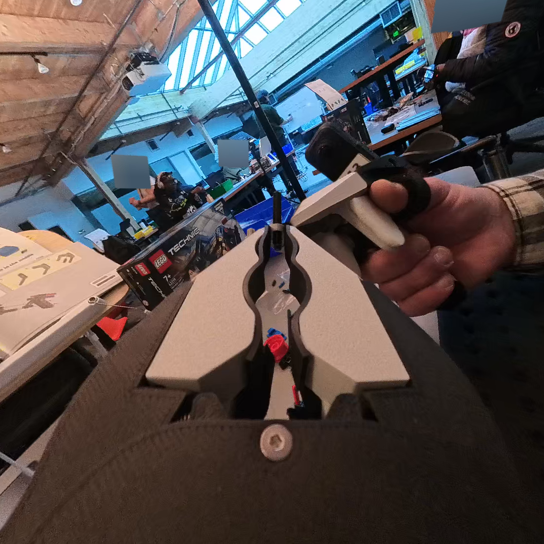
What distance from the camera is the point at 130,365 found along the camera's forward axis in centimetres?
6.9

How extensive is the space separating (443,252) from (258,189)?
3385mm

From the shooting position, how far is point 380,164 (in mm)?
180

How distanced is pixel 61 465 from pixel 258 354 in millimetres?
301

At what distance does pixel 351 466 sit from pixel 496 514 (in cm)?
2.2

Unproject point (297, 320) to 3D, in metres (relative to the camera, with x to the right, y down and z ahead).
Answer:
(0.008, 0.014, 0.081)

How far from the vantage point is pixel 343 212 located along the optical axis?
0.543 ft

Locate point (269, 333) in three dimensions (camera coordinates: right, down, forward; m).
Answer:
(-0.002, 0.091, 0.413)

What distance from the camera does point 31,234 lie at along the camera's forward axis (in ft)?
1.532

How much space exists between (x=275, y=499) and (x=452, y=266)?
22.3 centimetres

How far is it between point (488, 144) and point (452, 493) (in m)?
0.583

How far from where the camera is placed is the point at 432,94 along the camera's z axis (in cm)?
182.5

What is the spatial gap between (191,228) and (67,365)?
3.884 ft

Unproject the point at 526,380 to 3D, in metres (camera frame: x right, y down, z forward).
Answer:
(0.175, 0.073, 0.181)

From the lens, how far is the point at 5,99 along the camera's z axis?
11.632 feet

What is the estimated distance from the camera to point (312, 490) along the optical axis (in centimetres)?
4.5

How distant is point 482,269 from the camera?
0.668 ft

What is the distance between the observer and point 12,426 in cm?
111.5
